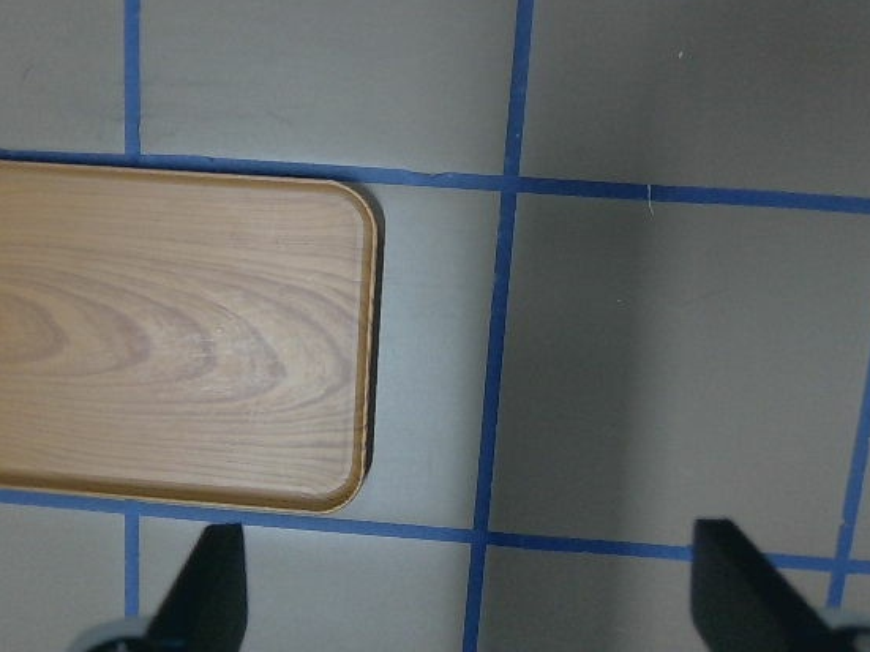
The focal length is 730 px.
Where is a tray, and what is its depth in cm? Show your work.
Location: (130, 332)
Opposite edges: (127, 494), (148, 171)
Span in the image = sqrt((148 - 127)^2 + (494 - 171)^2) = 324 px
True span ≈ 22.4 cm
Depth = focal length * true span / span in the image = 730 * 22.4 / 324 = 50.5 cm
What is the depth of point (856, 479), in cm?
48.0
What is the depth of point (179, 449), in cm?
50.0
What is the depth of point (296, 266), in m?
0.476
